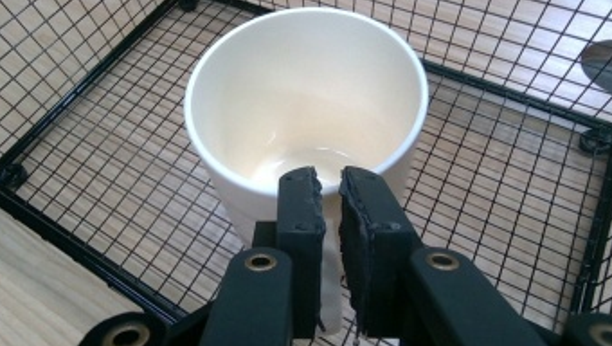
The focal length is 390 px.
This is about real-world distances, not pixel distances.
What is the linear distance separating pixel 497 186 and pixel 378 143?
8.4 centimetres

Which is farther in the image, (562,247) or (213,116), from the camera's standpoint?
(562,247)

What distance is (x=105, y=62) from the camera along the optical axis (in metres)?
0.281

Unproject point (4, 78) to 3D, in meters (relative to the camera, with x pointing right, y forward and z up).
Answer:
(-0.226, 0.286, 0.071)

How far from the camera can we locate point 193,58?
281 millimetres

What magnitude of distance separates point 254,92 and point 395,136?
62mm

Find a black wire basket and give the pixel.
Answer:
[51, 33]

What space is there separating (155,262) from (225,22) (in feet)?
0.614

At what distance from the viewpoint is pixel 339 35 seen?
156 millimetres

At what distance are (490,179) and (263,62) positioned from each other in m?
0.140

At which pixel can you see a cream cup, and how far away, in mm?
[303,96], 180 mm

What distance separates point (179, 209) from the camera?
22.1cm

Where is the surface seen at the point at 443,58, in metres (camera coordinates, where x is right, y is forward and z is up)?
(0.090, 0.259, 0.075)

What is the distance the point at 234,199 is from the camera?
119 millimetres

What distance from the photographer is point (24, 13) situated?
0.323m

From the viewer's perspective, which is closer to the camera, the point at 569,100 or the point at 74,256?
the point at 74,256

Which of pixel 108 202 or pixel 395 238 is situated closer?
pixel 395 238

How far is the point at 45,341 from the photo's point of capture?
0.190 meters

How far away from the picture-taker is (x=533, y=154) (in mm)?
221
